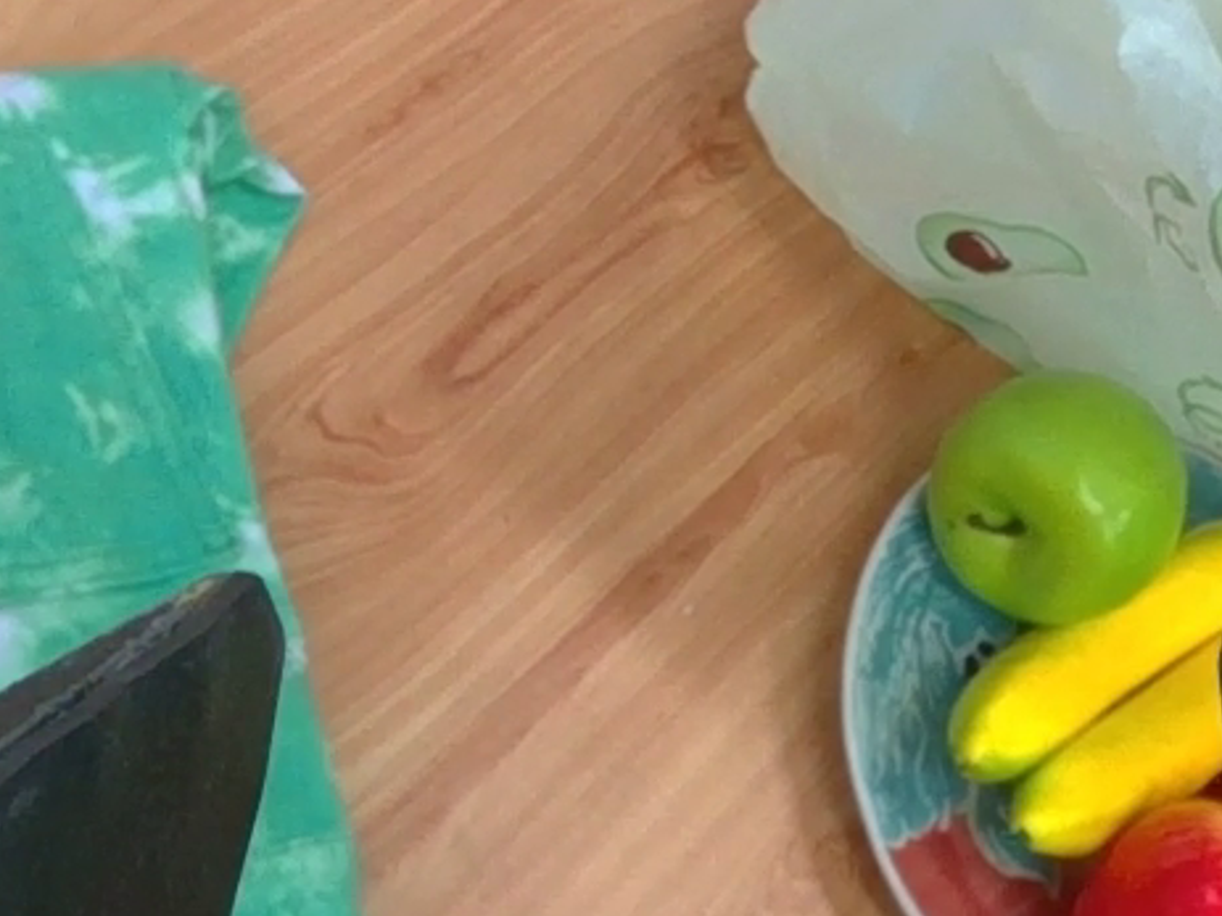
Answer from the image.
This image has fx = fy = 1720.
<question>If you stood in front of the camera facing into its lens, which hand would be on the side of the patterned plate @ (983,896): right or left?</question>
<answer>Left</answer>
<question>If the photo were rotated 360 degrees, which side would the patterned plate @ (983,896) end up on, left or right?</question>
<answer>Right</answer>
<question>Which way, left or right, should you tell someone standing in front of the camera and facing it to turn so the green apple is straight ahead?</question>
<answer>Left</answer>
<question>Should the camera pan left to bring the green apple to the centre of the shot?</question>
<answer>No</answer>
